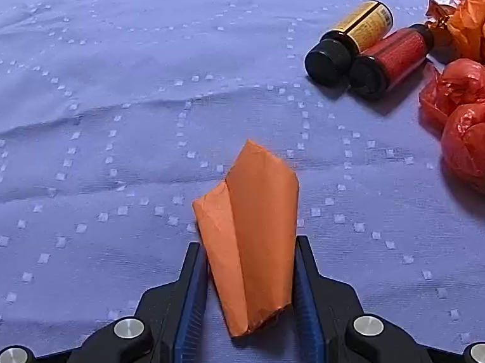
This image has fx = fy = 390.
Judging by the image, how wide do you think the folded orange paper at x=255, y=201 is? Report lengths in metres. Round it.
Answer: Close to 0.03 metres.
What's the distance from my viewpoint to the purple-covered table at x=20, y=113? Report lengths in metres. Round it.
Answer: Depth: 0.17 metres.
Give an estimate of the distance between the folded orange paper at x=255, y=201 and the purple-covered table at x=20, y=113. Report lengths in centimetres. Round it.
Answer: Around 13 centimetres, point to point.
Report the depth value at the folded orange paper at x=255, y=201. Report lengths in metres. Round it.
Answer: Estimated at 0.11 metres.
